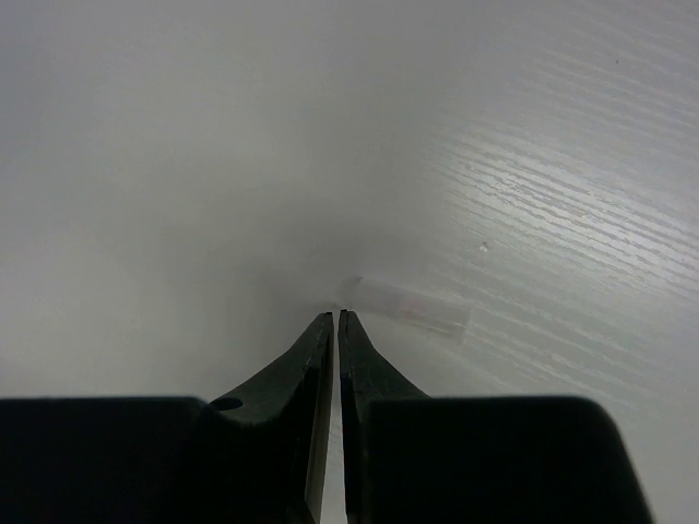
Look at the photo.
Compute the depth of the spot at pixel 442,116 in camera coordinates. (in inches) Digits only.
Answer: 5.8
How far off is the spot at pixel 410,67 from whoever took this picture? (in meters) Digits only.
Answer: 0.147
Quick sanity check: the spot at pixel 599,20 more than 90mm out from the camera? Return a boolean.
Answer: True
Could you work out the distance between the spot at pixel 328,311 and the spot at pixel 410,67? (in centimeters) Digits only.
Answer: 9.0
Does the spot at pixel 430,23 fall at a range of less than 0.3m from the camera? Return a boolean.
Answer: True
